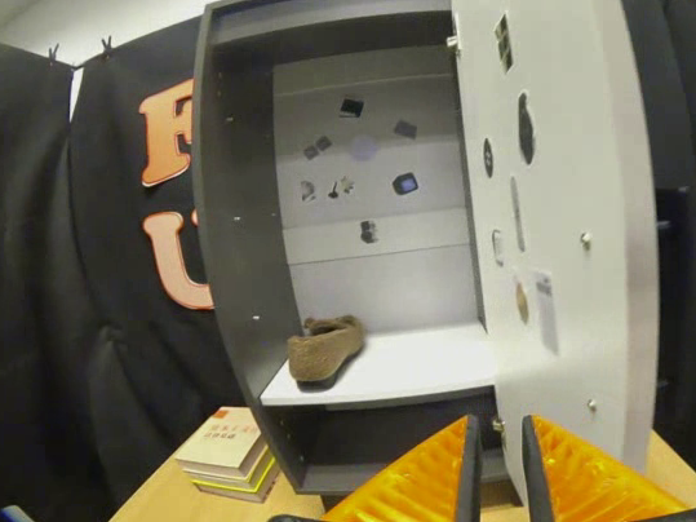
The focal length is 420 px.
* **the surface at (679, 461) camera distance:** 45.0 cm
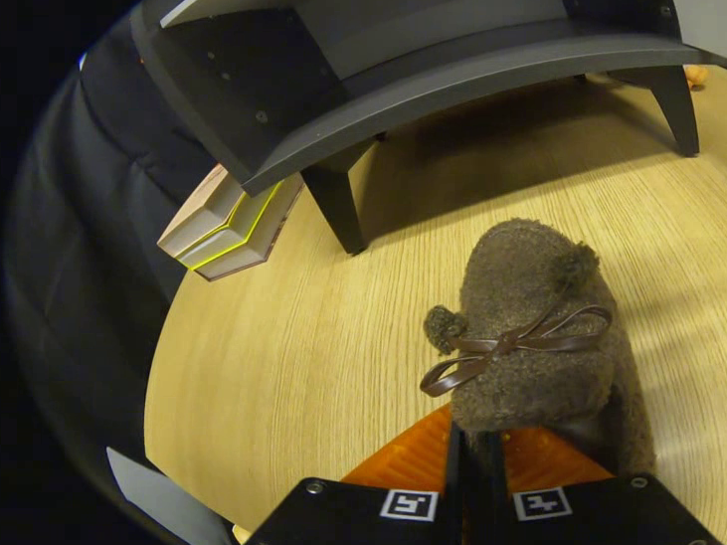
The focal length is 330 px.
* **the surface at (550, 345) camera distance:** 8.6 cm
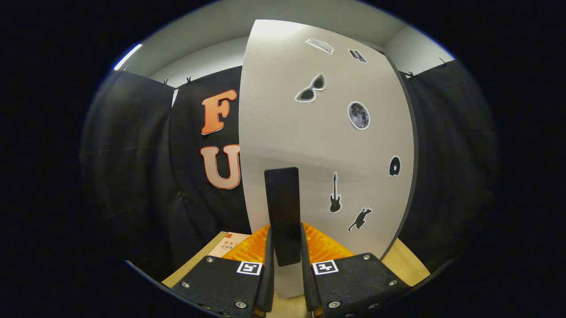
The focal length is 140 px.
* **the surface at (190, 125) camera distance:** 76.8 cm
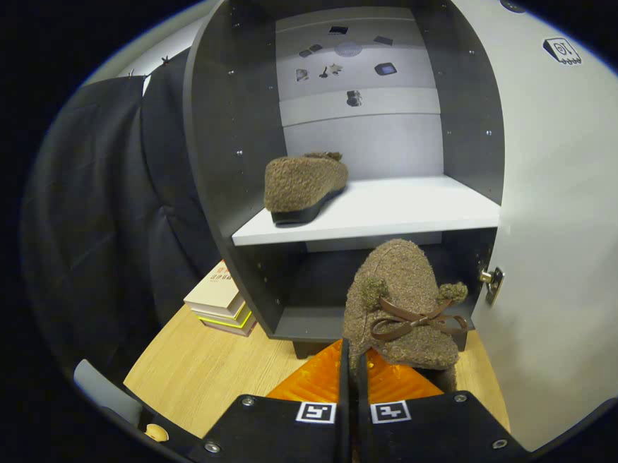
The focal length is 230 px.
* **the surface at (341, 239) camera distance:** 54.5 cm
